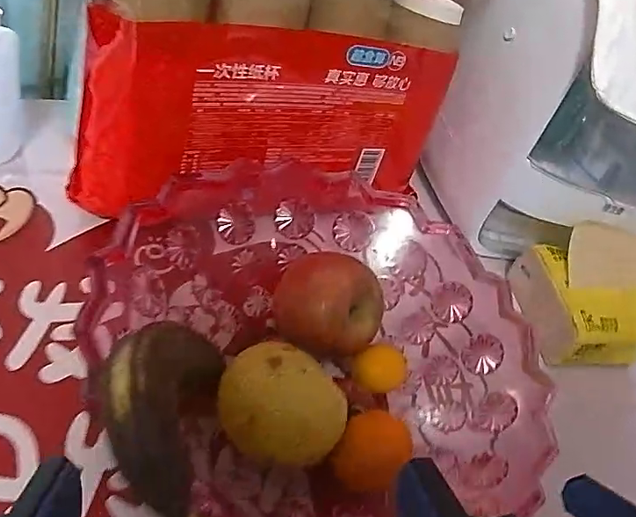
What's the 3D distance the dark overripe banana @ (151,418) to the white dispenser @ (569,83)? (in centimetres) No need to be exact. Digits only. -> 34
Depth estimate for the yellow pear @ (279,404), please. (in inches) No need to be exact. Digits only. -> 9
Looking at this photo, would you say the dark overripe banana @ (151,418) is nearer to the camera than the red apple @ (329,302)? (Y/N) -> Y
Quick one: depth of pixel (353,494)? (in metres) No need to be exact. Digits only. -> 0.29
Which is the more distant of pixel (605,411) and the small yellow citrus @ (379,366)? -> pixel (605,411)
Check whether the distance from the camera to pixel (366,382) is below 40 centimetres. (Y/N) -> Y
